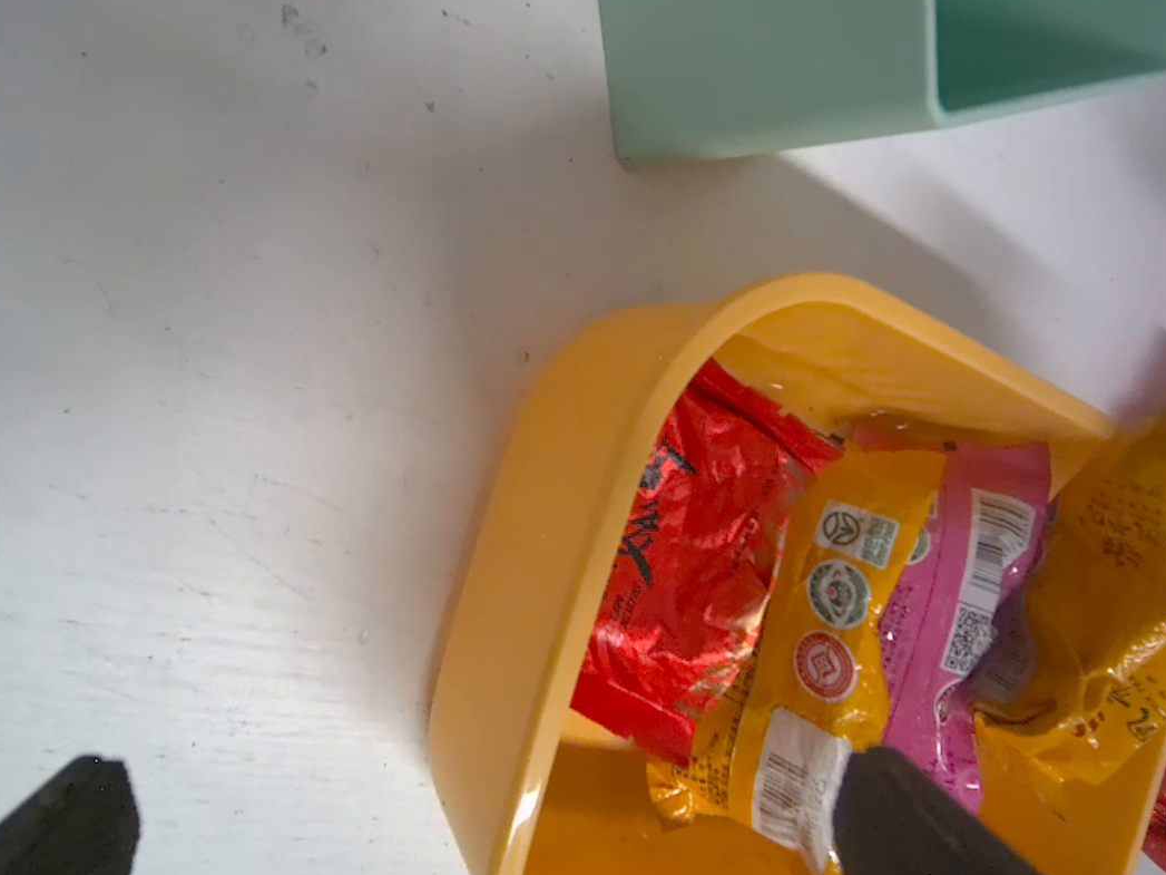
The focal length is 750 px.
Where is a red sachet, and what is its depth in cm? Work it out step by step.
Location: (737, 457)
Opposite edges: (620, 734), (769, 399)
Size in pixels = sqrt((769 - 620)^2 + (734 - 399)^2) = 367 px
Real size ≈ 8.5 cm
Distance from the camera = focal length * real size / size in pixels = 750 * 8.5 / 367 = 17.4 cm
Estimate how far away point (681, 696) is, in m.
0.18
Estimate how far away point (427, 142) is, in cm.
17.6
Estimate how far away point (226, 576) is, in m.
0.17
